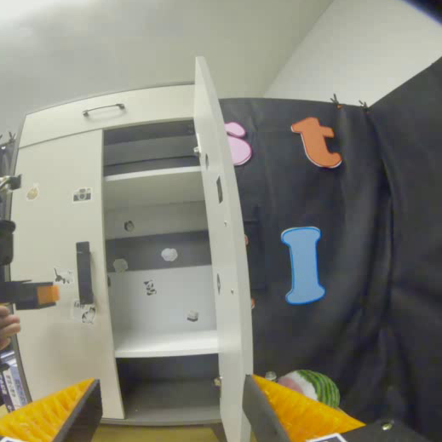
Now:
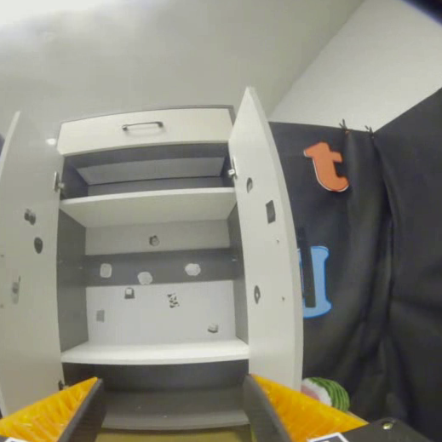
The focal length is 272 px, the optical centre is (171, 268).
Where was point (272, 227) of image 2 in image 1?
[221, 207]
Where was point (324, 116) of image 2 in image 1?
[314, 91]
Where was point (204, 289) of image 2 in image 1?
[182, 275]
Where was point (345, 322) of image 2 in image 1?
[340, 309]
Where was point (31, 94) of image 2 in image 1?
[16, 87]
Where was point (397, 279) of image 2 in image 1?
[397, 264]
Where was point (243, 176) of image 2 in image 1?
[203, 153]
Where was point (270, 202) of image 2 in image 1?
[218, 179]
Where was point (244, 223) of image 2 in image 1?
[208, 204]
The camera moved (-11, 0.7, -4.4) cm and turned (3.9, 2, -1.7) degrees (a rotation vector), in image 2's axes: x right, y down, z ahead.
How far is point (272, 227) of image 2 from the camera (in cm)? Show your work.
In image 1: (221, 207)
Lens distortion: too large to triangulate
Depth ≈ 44.0 cm
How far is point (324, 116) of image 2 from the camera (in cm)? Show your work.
In image 1: (314, 91)
Lens distortion: too large to triangulate
Depth ≈ 141.3 cm
